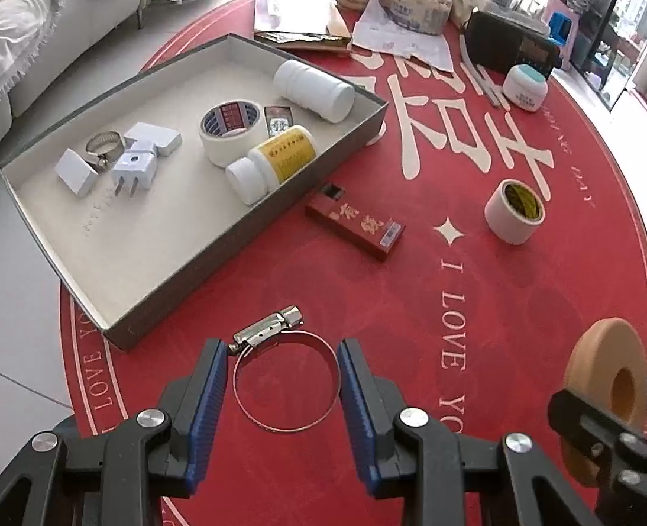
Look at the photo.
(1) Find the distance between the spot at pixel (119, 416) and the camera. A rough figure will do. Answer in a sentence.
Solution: From where the picture was taken, the spot at pixel (119, 416) is about 7 in away.
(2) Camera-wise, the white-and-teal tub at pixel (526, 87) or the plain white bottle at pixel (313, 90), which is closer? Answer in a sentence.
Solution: For the white-and-teal tub at pixel (526, 87) versus the plain white bottle at pixel (313, 90), closer to the camera is the plain white bottle.
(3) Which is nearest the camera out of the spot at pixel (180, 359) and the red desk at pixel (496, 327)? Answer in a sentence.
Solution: Checking the spot at pixel (180, 359) against the red desk at pixel (496, 327), the one with less depth is the spot at pixel (180, 359).
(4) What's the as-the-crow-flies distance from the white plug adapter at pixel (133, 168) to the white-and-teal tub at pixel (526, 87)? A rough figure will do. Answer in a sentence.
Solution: The Euclidean distance from the white plug adapter at pixel (133, 168) to the white-and-teal tub at pixel (526, 87) measures 18 in.
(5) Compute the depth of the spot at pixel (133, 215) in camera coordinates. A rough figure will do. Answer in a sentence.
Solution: The distance from the camera to the spot at pixel (133, 215) is 9 in.
